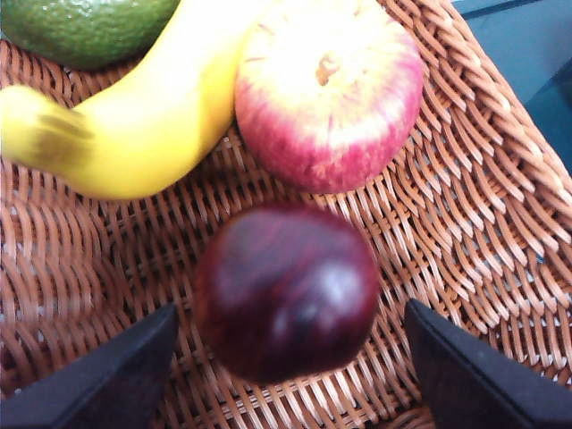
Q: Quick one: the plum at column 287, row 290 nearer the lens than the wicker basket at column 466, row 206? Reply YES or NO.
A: YES
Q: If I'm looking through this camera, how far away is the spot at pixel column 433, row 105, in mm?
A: about 168 millimeters
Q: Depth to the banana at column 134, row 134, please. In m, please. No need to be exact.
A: about 0.13 meters
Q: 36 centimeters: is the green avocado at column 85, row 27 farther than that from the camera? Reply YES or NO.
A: NO
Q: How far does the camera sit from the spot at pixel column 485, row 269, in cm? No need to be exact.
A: about 16 centimeters
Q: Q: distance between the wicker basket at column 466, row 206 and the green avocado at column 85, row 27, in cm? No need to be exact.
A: about 17 centimeters
